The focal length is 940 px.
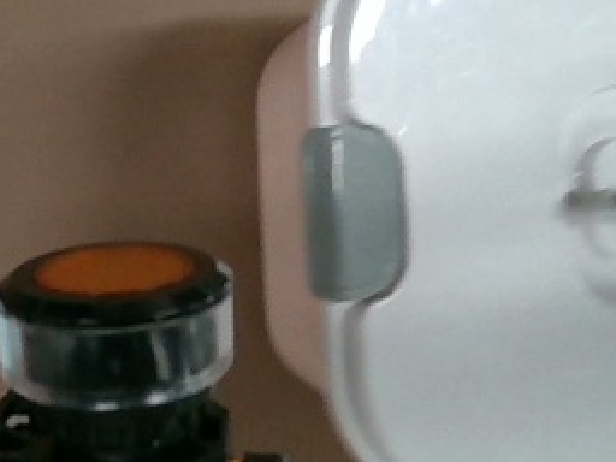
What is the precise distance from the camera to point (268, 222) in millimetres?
471

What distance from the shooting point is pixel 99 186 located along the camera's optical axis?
1.526 feet

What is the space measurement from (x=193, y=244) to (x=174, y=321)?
0.36 meters

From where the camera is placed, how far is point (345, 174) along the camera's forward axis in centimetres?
34.7

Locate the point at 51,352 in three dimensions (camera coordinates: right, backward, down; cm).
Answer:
(-3.5, -12.5, 1.7)

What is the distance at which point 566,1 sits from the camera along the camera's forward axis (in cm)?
38.5

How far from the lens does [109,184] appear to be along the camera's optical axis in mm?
467

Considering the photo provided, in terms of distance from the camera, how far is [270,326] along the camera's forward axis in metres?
0.49

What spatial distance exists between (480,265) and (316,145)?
0.08 m

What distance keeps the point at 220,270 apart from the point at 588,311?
27.9cm

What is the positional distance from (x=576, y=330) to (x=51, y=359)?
30.0 cm

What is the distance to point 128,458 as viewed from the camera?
5.13 inches

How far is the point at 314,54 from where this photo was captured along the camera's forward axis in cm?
35.6

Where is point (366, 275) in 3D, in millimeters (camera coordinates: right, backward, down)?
(21, -351, 16)

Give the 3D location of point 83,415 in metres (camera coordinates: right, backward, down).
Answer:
(-0.031, -0.128, 0.025)

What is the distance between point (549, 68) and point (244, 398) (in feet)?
0.76

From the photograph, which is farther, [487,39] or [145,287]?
[487,39]

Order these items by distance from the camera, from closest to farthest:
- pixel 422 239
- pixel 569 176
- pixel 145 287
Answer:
pixel 145 287 < pixel 422 239 < pixel 569 176

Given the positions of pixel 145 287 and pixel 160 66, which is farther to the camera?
pixel 160 66

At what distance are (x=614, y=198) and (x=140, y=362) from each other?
30.9 cm

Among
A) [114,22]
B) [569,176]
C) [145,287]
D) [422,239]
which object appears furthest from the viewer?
[114,22]

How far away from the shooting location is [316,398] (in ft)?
1.69

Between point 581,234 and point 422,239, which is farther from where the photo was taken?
point 581,234
